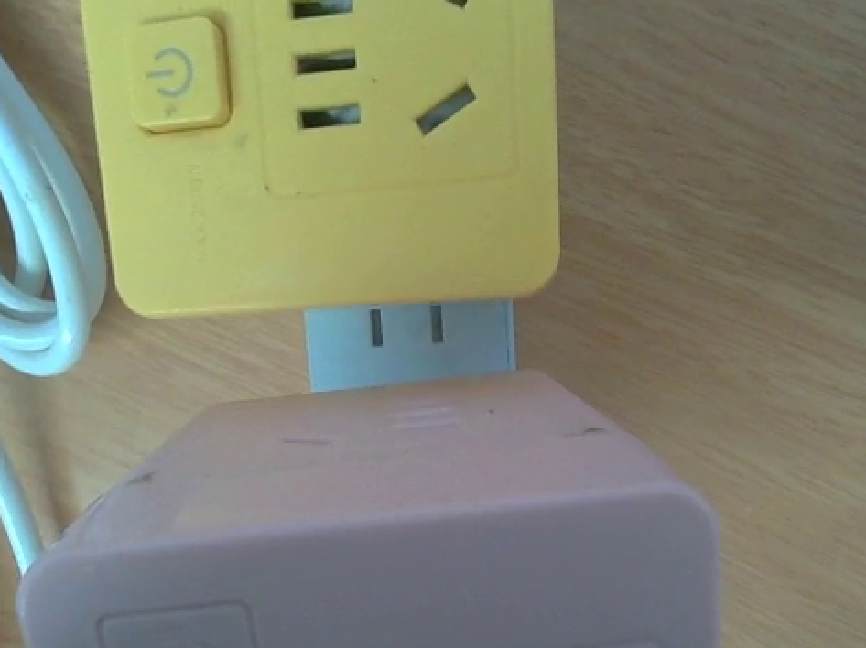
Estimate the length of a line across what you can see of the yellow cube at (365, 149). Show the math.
Real size: about 5.8 cm
Opposite edges: (100, 157), (557, 144)
Size in pixels = sqrt((557 - 100)^2 + (157 - 144)^2) = 457 px
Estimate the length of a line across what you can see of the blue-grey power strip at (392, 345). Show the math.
Real size: about 4.3 cm
Opposite edges: (308, 350), (512, 339)
Size in pixels = sqrt((512 - 308)^2 + (350 - 339)^2) = 204 px
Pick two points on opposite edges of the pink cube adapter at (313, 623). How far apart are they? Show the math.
Real size: about 5.8 cm
Opposite edges: (22, 623), (718, 623)
Size in pixels = 718 - 22 = 696 px
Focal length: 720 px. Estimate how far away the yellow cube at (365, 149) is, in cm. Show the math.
Depth = focal length * real size / size in pixels = 720 * 5.8 / 457 = 9.1 cm
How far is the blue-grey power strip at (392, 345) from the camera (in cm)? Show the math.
Depth = focal length * real size / size in pixels = 720 * 4.3 / 204 = 15.2 cm
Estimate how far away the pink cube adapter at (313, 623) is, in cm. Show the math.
Depth = focal length * real size / size in pixels = 720 * 5.8 / 696 = 6.0 cm
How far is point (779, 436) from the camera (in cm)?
16.8
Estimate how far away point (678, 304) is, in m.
0.166
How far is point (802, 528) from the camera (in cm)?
17.1
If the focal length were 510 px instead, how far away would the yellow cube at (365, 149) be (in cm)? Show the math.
Depth = focal length * real size / size in pixels = 510 * 5.8 / 457 = 6.5 cm
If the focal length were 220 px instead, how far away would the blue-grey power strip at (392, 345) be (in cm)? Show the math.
Depth = focal length * real size / size in pixels = 220 * 4.3 / 204 = 4.6 cm
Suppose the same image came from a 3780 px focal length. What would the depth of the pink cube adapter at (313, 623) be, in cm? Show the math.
Depth = focal length * real size / size in pixels = 3780 * 5.8 / 696 = 31.5 cm
